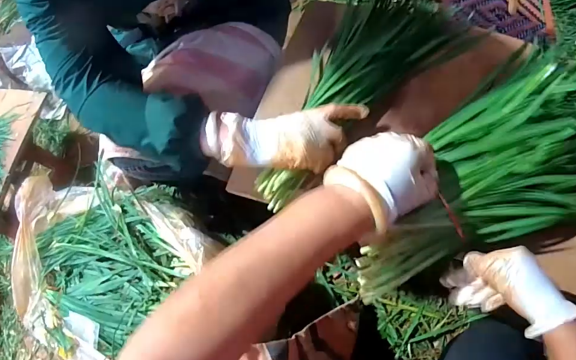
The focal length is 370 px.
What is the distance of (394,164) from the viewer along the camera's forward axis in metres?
0.309

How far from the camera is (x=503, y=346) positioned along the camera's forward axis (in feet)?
1.093

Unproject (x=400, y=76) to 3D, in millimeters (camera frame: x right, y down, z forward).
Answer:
(165, -160, 524)

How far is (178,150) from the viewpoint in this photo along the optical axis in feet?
1.396

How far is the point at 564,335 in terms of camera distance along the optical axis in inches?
10.04

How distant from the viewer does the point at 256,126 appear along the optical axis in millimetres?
451

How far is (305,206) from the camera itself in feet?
0.985

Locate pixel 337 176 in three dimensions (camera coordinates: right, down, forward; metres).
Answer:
(0.043, -0.003, 0.321)

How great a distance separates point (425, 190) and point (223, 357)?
229 mm

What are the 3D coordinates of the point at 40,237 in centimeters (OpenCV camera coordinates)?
(-59.8, 11.4, 73.7)

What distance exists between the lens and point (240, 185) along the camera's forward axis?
0.516m

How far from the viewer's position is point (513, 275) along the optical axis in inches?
12.04

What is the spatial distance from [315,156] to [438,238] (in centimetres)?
17.7

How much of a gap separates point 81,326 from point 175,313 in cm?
56.1

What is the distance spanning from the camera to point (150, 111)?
41.8 centimetres
